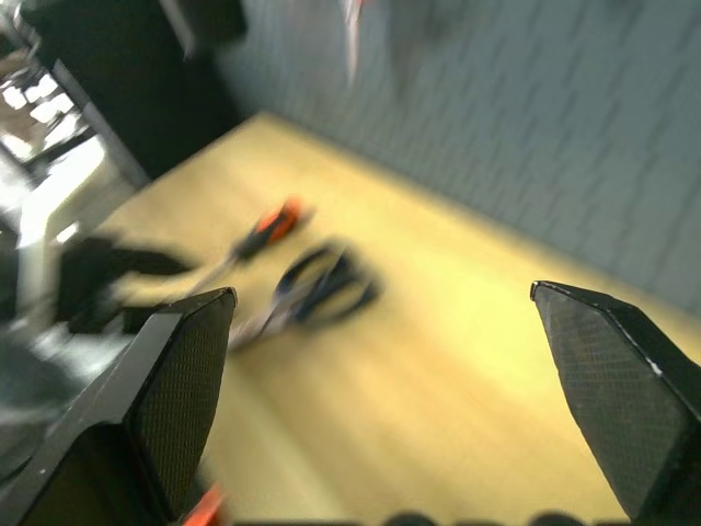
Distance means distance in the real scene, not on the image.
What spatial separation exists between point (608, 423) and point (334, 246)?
1.170ft

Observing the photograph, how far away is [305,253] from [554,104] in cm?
25.3

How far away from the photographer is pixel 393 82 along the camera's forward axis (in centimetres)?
35.7

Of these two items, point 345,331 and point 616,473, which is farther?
point 345,331

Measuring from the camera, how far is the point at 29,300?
0.783 ft

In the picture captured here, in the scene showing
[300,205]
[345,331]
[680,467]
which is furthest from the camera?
[300,205]

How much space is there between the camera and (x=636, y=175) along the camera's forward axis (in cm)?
24.1

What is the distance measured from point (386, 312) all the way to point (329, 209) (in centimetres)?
16.2

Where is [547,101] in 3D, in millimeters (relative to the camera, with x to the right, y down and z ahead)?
(122, -97, 256)

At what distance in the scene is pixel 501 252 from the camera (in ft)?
1.201

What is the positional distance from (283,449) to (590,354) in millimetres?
258

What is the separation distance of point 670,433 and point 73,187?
283mm

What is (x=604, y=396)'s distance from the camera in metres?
0.077

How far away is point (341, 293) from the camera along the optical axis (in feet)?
1.247

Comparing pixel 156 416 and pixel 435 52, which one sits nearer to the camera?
pixel 156 416

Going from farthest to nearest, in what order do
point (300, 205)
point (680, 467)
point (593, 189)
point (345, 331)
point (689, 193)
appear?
point (300, 205) > point (345, 331) > point (593, 189) > point (689, 193) > point (680, 467)

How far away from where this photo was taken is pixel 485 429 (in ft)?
0.892

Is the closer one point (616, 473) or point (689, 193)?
point (616, 473)

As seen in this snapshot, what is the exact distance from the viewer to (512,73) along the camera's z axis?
0.265 meters

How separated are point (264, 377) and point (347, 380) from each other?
0.069 meters

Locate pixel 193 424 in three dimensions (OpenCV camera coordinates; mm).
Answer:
(-27, 29, 78)

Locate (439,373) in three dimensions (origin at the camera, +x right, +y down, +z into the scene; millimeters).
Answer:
(68, 78, 306)

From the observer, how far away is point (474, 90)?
0.966ft
